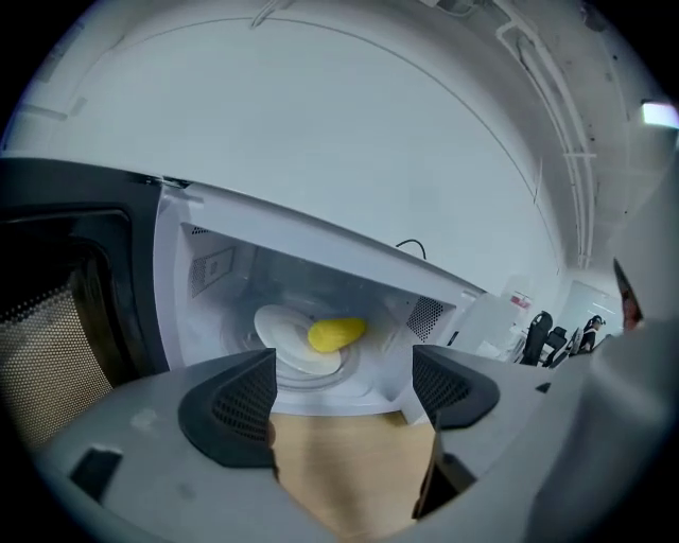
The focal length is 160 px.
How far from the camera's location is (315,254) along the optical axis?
0.115 m

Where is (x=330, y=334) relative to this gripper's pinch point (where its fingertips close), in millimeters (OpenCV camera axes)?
(-25, 44, 124)

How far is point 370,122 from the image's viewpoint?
0.521m

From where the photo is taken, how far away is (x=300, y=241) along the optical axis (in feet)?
0.355

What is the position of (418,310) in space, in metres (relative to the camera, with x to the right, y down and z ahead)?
(0.107, 0.056, 0.209)

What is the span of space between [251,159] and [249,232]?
1.916ft

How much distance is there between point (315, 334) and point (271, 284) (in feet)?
0.620

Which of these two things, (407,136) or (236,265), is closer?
(236,265)

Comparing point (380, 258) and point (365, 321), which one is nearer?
point (380, 258)

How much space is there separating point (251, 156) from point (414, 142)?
2.202 ft

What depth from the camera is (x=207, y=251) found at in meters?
0.169

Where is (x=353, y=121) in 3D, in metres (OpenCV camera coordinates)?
(0.049, -0.606, 0.510)

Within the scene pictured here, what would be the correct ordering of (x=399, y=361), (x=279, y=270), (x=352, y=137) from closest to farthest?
(x=399, y=361)
(x=279, y=270)
(x=352, y=137)

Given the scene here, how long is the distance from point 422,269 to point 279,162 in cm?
59.8

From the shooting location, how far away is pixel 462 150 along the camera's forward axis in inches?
23.68

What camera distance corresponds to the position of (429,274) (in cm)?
13.7

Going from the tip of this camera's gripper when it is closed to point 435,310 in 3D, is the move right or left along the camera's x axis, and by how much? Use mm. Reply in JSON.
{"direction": "right", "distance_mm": 108}

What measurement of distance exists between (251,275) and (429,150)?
858mm

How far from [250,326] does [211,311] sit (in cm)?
6.6

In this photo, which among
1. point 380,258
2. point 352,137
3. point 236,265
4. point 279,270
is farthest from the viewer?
point 352,137

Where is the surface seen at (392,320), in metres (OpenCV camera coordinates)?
(0.084, 0.084, 0.254)

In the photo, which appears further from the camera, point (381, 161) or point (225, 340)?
point (381, 161)

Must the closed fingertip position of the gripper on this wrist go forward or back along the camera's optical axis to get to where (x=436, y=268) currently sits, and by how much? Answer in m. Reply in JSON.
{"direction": "forward", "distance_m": 0.028}

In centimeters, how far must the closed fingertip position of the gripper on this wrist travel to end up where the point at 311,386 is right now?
12.2

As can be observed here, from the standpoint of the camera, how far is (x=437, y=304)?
0.179 metres

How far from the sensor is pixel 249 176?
1.551 feet

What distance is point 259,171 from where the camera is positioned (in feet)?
1.564
